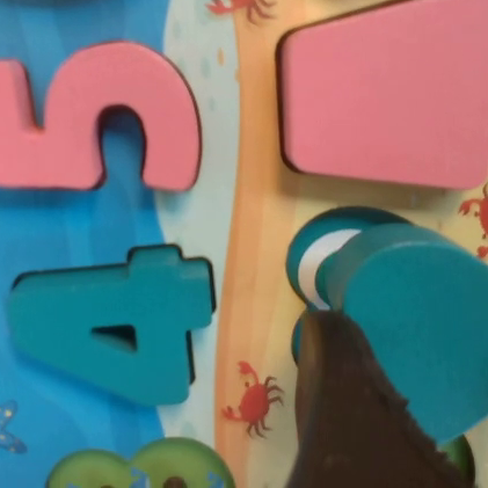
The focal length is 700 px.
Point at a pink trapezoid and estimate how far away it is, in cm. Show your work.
Location: (387, 89)
Edges: (385, 5), (385, 181)
Span in the image = 181 - 5 = 176 px
Actual span ≈ 2.8 cm
Distance from the camera = focal length · actual span / span in the image = 700 · 2.8 / 176 = 11.1 cm
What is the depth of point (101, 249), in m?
0.130
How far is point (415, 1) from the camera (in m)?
0.113
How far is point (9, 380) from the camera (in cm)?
13.7
